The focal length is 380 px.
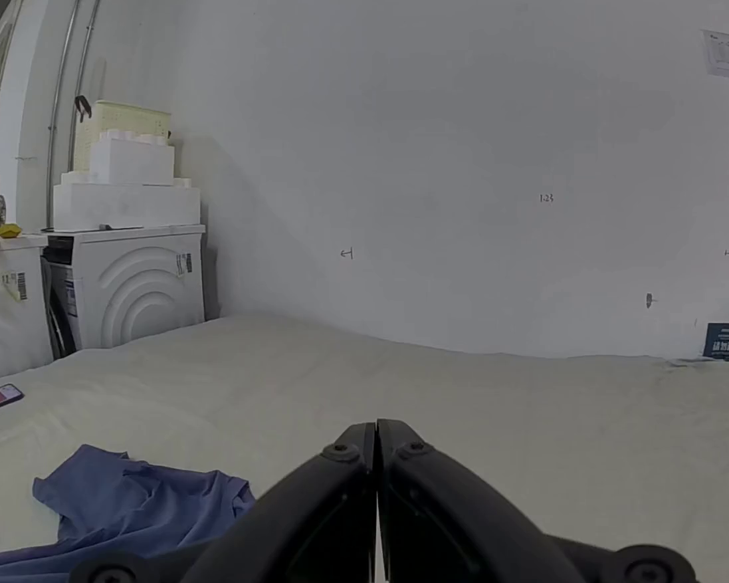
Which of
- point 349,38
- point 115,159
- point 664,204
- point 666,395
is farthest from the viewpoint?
point 349,38

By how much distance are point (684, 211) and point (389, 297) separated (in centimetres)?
98.2

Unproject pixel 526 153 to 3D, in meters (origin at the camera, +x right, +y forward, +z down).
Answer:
(0.478, 0.996, -0.401)

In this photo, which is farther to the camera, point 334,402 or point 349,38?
point 349,38

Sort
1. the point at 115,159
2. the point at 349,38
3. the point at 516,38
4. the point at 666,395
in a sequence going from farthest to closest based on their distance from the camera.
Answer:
the point at 349,38 → the point at 115,159 → the point at 516,38 → the point at 666,395

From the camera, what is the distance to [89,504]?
15.09 inches

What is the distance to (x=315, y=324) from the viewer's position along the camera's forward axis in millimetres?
1389

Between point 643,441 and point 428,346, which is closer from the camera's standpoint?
point 643,441

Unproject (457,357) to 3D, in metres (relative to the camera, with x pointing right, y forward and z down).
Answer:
(0.261, 1.039, 0.190)

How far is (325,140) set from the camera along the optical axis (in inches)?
49.51

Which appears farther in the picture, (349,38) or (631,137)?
(349,38)

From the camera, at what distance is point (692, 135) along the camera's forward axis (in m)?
0.764

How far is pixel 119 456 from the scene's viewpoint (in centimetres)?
48.8

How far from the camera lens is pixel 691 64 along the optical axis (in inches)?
27.88

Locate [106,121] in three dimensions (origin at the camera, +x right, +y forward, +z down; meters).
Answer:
(-0.999, 1.132, -0.621)

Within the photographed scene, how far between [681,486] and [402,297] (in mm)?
959

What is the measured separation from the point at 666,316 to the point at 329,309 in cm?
112.2

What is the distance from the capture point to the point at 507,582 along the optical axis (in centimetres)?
4.6

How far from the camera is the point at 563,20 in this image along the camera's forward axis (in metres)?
0.853

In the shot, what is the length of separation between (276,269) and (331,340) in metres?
0.419

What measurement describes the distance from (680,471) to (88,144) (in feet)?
6.352

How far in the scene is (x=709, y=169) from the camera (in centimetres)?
76.0

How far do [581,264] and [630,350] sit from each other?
0.315 metres
